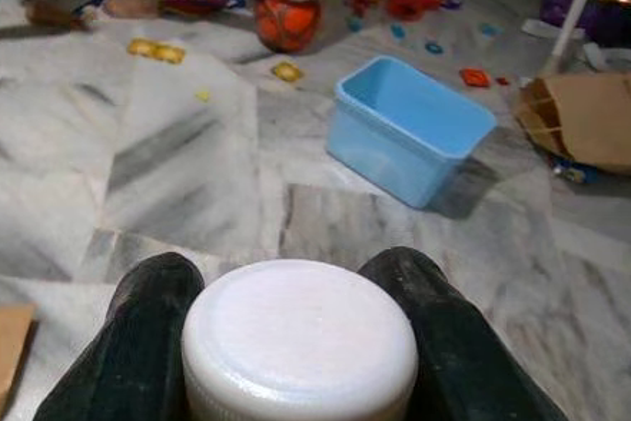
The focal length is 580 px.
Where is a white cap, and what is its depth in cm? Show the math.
Position in the image: (302, 355)
Edges: (186, 385), (411, 385)
Span in pixels = 411 - 186 = 225 px
Actual span: about 2.4 cm
Depth = focal length * actual span / span in pixels = 580 * 2.4 / 225 = 6.2 cm
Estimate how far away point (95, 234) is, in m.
1.066
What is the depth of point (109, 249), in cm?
104.9
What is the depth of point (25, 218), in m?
1.059
